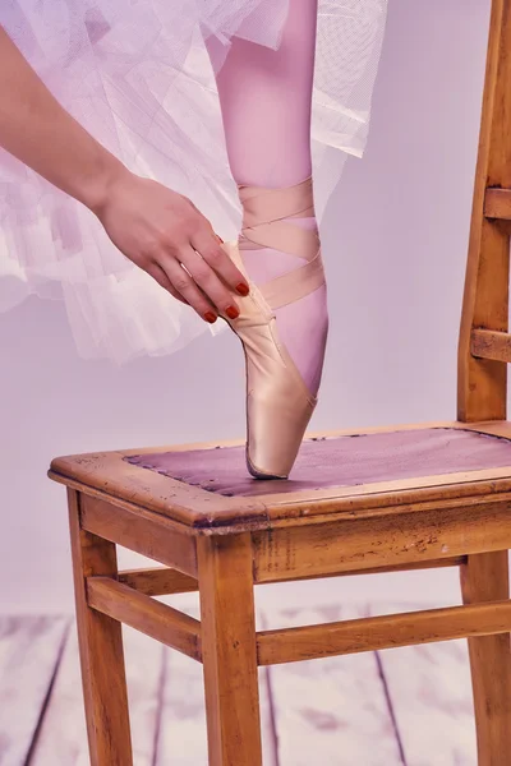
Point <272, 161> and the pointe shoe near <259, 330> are 0.16 m apart.
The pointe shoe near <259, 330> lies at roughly 2.07 m from the camera.
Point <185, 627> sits 2.04 m from the camera.
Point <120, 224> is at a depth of 1.98 m.
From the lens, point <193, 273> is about 1.99 m away.
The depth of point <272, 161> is 2.07 m.
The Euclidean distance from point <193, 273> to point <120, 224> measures 0.08 m.
